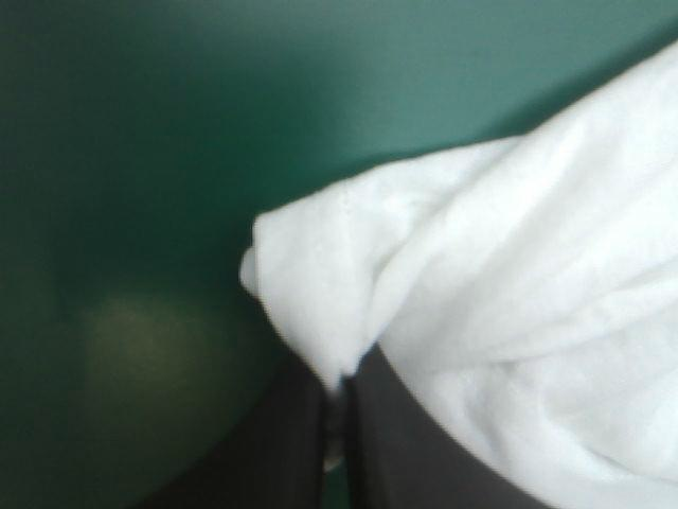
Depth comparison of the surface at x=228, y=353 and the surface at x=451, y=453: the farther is the surface at x=228, y=353.
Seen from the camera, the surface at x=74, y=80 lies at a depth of eleven centimetres.
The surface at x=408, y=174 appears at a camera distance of eleven centimetres.
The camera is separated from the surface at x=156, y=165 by eleven centimetres.
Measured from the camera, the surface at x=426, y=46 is eleven centimetres away.
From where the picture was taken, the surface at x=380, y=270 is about eleven centimetres away.
